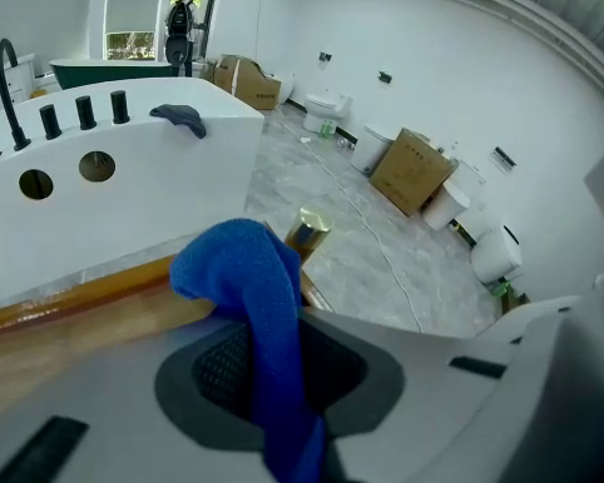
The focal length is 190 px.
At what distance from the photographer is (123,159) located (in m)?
0.37

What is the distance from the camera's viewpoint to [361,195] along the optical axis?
1721mm

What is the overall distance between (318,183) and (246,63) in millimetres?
1842

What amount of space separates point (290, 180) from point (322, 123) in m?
1.49

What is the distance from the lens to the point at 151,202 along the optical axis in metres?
0.54

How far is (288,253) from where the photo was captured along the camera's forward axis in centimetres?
11.4

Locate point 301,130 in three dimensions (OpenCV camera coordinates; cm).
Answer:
(2.4, -146.3, 226.2)

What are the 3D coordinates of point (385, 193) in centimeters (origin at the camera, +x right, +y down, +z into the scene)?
(88.2, -48.5, 190.4)

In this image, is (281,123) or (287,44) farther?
(287,44)

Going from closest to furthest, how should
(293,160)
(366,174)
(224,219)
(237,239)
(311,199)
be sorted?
(237,239) < (224,219) < (311,199) < (293,160) < (366,174)

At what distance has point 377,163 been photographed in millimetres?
1957

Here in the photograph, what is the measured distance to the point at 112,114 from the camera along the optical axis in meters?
0.31

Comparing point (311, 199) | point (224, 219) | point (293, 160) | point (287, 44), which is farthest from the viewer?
point (287, 44)

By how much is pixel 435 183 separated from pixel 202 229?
193.2 cm

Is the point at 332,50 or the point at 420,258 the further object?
the point at 332,50

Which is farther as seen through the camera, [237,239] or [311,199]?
[311,199]

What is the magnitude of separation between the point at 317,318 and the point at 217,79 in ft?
10.09

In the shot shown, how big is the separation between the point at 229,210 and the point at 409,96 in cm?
263.6

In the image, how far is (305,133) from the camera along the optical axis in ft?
7.34

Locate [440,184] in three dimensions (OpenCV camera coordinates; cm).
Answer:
(137.9, -51.5, 164.7)

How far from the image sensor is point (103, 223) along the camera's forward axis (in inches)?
17.58

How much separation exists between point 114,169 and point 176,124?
235 mm

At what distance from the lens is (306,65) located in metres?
2.51
